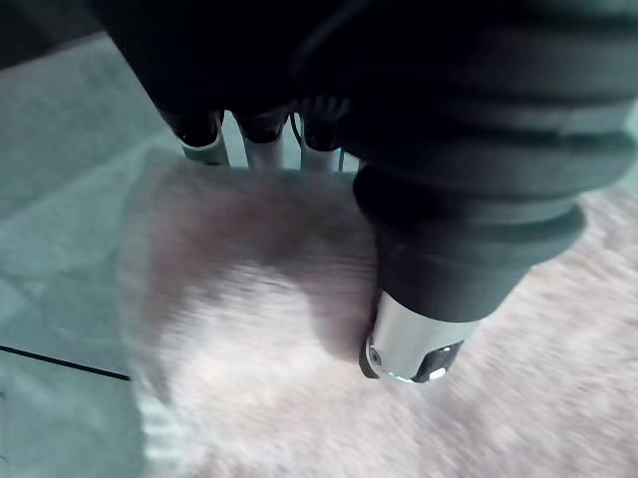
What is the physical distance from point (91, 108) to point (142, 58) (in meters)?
0.138

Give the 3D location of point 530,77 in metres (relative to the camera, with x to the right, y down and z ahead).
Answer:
(0.030, -0.025, 0.045)

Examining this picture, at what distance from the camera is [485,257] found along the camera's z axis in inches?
2.99

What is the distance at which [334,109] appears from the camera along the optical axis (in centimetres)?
7.1

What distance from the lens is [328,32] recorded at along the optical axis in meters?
0.062

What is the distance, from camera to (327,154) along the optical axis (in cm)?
13.9

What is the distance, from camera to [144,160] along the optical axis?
0.505 ft

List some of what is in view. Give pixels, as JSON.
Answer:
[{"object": "cloth", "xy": [249, 330]}]

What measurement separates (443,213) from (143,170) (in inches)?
5.75

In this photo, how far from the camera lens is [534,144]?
5.4 cm

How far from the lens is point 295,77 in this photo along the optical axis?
0.074m

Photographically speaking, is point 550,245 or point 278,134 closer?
point 550,245

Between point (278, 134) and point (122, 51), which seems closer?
point (122, 51)

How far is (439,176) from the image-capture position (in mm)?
63

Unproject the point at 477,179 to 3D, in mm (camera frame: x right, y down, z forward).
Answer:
(31, -14, 62)

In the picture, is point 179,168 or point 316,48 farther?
point 179,168

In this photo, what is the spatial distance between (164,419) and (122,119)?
169 mm

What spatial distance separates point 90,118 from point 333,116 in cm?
18.6
